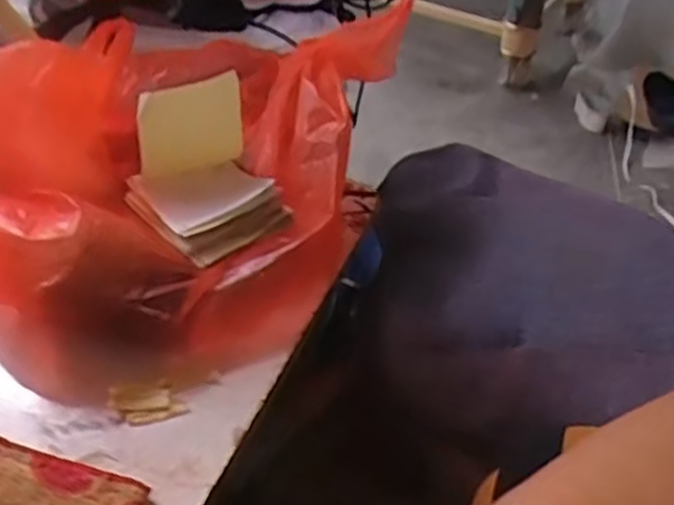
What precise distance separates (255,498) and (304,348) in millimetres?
145

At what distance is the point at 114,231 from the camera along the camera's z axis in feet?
1.294

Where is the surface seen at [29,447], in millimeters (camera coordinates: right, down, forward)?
(-149, 95, 364)

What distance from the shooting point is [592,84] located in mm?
1602

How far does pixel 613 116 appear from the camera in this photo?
1.429 meters

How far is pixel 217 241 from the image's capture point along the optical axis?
0.432 metres

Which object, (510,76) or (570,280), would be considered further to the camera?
(510,76)

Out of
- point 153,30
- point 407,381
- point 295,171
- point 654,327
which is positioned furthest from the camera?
point 153,30

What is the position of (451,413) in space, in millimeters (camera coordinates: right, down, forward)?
(91, 129, 588)

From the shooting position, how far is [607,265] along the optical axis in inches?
27.36

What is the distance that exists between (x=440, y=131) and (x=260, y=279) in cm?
109.2

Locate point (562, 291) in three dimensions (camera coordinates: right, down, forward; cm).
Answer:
(20.4, 3.5, 65.8)

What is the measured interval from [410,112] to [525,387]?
37.05 inches

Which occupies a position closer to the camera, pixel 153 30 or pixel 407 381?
pixel 407 381

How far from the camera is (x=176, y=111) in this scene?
436mm

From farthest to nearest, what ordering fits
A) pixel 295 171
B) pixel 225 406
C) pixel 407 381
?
pixel 407 381, pixel 295 171, pixel 225 406

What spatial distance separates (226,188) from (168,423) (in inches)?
6.43

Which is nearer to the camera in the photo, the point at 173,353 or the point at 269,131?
the point at 173,353

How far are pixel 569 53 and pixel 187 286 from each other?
56.23 inches

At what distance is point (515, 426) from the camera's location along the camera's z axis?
1.903 ft

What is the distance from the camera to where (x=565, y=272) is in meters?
0.678

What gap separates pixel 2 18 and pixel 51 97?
29.0cm

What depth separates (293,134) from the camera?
1.532 feet
